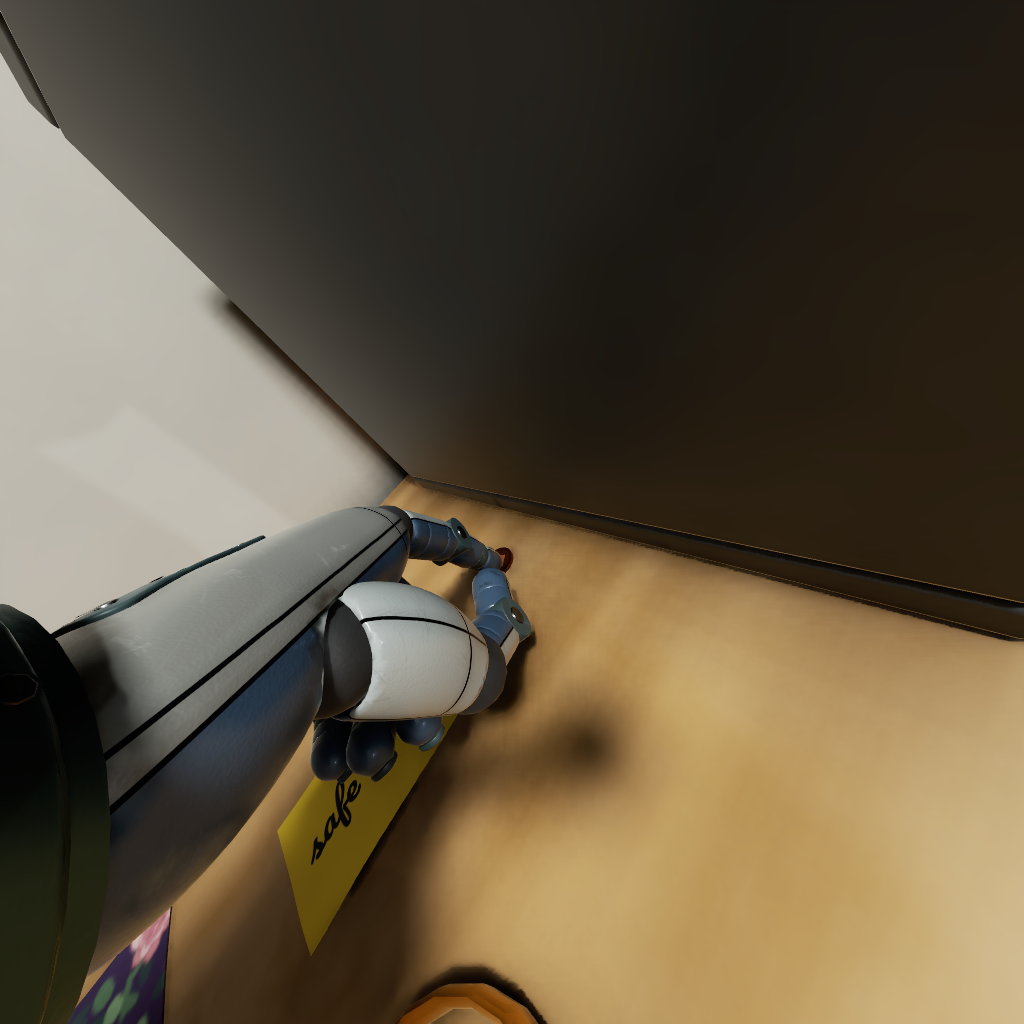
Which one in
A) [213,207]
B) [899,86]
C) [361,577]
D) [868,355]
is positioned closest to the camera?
[899,86]

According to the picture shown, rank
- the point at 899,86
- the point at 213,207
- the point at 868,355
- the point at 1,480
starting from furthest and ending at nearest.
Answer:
the point at 1,480, the point at 213,207, the point at 868,355, the point at 899,86

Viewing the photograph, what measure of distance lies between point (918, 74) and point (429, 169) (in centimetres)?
7.7

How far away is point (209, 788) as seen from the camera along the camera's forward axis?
1.90 inches

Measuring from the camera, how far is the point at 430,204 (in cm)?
9.0

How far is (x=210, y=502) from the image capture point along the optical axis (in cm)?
31.3

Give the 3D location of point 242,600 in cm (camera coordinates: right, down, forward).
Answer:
(-4.3, 1.4, 6.3)

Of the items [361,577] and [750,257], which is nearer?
[750,257]

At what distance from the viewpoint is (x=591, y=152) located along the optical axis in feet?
0.204

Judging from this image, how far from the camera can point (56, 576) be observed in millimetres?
270

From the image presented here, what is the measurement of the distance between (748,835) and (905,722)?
0.044 m

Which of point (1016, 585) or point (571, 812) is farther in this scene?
point (571, 812)

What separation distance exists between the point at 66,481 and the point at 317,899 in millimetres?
305

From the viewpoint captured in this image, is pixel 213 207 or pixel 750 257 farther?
pixel 213 207

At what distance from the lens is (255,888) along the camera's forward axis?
0.540ft

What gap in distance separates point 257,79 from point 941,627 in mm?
208

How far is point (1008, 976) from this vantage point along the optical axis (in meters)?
0.065

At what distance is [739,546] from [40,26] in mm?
282

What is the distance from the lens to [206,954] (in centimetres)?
15.7

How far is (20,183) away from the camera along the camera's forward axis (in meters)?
0.236

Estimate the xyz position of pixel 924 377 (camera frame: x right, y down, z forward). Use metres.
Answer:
(0.062, -0.020, 0.059)

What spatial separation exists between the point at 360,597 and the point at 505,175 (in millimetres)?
86

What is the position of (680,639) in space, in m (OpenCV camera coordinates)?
(0.056, 0.042, 0.131)
